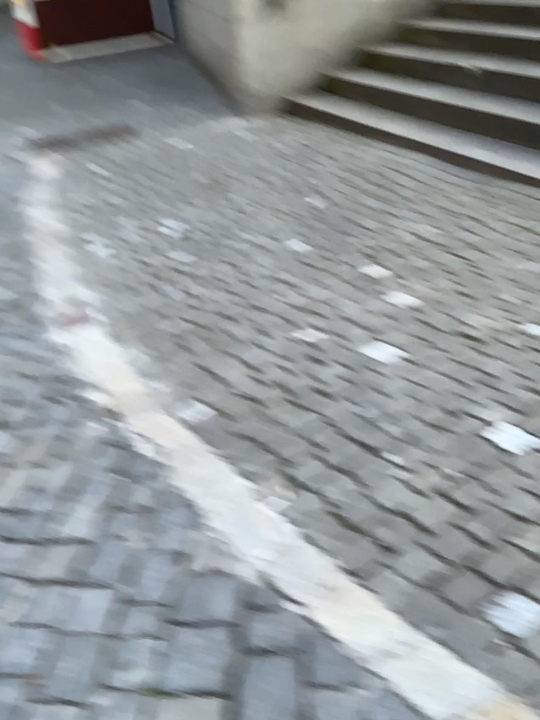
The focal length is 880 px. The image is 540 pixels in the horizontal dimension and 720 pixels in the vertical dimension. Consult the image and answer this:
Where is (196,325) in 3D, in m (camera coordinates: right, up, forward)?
(-0.29, 0.14, 3.47)

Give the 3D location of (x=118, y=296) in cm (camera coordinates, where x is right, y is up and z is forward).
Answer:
(-67, 28, 383)

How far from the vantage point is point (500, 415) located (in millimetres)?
2557

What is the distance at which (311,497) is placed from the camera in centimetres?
234

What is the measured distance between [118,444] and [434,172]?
2785mm

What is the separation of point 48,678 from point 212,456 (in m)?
0.86

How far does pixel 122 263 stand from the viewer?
4141 millimetres

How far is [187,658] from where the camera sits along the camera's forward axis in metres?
1.88

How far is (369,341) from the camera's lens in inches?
121

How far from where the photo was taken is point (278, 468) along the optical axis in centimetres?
247

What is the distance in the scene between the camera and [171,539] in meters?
2.26

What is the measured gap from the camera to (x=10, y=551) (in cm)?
228

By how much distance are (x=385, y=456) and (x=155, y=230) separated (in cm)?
233

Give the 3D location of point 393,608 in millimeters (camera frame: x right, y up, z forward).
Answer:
(260, -524, 1903)

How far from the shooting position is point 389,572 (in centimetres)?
202

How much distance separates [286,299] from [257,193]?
126 cm
